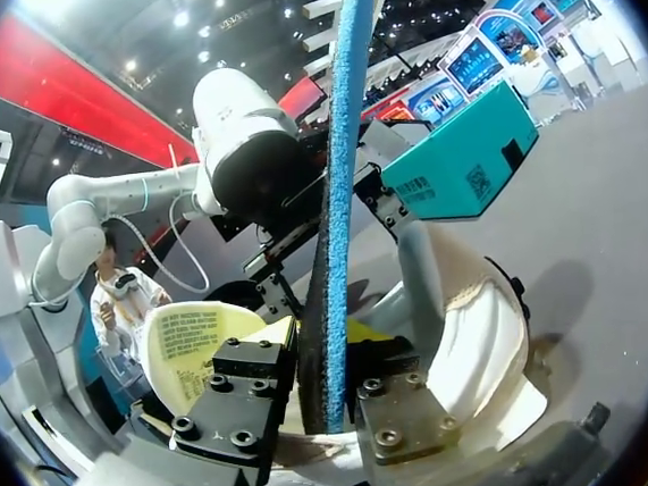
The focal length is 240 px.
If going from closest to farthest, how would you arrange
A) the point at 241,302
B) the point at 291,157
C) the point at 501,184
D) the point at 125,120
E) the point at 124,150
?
the point at 291,157, the point at 501,184, the point at 241,302, the point at 125,120, the point at 124,150

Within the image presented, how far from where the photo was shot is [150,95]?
3.763 meters

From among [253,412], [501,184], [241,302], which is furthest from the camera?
[241,302]

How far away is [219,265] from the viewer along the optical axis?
250.2 centimetres

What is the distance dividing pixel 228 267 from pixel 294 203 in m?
2.558

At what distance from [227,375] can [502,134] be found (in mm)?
484

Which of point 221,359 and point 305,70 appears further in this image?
point 305,70

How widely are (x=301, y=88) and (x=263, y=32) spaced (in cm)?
218.3

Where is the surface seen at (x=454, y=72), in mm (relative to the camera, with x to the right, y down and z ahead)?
(3765, -4745, 4791)

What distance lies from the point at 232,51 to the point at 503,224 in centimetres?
641.8

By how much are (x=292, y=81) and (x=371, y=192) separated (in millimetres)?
7579

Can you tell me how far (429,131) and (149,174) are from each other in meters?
3.081

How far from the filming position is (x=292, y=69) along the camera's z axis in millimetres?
5676

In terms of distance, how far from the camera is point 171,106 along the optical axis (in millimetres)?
4410

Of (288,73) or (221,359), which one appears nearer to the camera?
(221,359)

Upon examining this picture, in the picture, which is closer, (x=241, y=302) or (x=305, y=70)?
(x=241, y=302)

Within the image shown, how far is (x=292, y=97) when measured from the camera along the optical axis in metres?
5.987

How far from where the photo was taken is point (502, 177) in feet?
1.016

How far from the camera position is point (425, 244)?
0.315 ft

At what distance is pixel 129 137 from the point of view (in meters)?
3.916

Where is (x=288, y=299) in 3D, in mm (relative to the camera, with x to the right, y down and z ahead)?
(-28, 45, 186)

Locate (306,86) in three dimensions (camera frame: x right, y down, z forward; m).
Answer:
(-0.468, -4.549, 5.980)

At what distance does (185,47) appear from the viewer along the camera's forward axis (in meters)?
3.318
